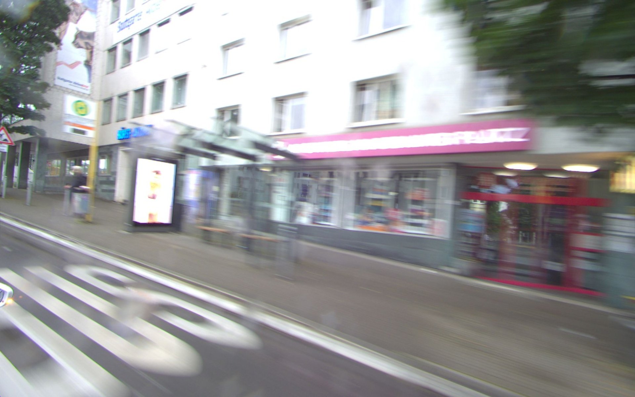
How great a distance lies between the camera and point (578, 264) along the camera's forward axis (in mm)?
8574

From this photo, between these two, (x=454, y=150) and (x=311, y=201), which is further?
(x=311, y=201)

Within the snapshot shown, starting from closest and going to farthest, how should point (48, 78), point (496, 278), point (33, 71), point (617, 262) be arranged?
point (617, 262), point (496, 278), point (33, 71), point (48, 78)

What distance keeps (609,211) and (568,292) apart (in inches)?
85.7

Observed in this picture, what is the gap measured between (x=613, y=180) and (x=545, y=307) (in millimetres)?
3343

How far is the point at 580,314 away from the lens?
5.82 m

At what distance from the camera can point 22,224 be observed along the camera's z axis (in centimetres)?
843

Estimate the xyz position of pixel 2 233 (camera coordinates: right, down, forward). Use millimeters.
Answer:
(-7109, 559, 7328)

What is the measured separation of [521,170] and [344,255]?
5.70m

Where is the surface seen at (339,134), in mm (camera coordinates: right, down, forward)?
(647, -2202, 10178)

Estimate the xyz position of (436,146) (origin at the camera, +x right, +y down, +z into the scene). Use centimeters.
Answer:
(304, -153, 844)

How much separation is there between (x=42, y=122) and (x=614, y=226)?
2570 centimetres

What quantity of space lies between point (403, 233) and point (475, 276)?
7.19 feet

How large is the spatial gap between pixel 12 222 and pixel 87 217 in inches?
64.1

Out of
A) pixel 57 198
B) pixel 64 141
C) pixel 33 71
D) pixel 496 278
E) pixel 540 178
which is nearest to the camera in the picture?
pixel 496 278

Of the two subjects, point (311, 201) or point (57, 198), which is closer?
point (311, 201)

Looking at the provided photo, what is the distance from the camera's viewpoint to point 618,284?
6.96 meters

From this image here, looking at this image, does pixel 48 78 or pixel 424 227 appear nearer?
pixel 424 227

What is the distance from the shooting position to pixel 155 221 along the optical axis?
9211mm

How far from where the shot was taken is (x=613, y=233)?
23.1 feet

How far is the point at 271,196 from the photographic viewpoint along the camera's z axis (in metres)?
12.9

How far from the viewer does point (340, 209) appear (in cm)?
1102

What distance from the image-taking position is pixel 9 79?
14711 mm
